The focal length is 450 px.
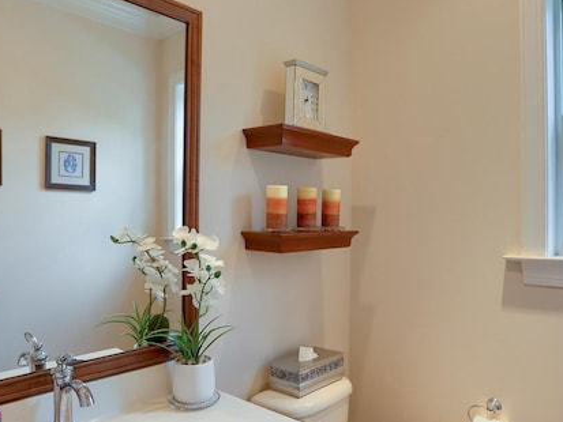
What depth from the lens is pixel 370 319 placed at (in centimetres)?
188

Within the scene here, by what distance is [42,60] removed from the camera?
42.5 inches

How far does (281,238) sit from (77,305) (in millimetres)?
604

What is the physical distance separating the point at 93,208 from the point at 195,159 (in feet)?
1.07

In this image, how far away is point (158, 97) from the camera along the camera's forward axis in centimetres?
129

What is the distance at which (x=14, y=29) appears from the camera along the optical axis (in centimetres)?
103

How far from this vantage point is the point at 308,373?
4.90 ft

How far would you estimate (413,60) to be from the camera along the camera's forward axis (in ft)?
5.79

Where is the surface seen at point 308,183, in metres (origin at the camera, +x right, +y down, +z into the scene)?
(0.11, -0.11, 1.76)

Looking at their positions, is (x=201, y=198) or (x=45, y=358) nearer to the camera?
(x=45, y=358)

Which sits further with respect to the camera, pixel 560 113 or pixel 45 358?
pixel 560 113

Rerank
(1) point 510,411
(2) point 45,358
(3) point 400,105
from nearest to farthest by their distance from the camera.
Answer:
(2) point 45,358, (1) point 510,411, (3) point 400,105

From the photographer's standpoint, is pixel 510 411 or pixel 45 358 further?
pixel 510 411

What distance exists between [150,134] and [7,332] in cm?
61

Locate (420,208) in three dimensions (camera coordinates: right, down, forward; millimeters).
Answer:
(541, -7, 1733)

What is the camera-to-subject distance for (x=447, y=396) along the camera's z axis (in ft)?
5.40

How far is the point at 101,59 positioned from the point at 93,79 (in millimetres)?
62

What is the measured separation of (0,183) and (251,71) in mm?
843

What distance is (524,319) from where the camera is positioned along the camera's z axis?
150 centimetres

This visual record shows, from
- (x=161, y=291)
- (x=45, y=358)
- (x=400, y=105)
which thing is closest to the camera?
(x=45, y=358)

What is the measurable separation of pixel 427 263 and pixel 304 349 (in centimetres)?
58

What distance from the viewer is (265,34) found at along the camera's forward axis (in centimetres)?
158

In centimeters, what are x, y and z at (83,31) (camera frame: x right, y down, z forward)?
(-50, -46, 116)
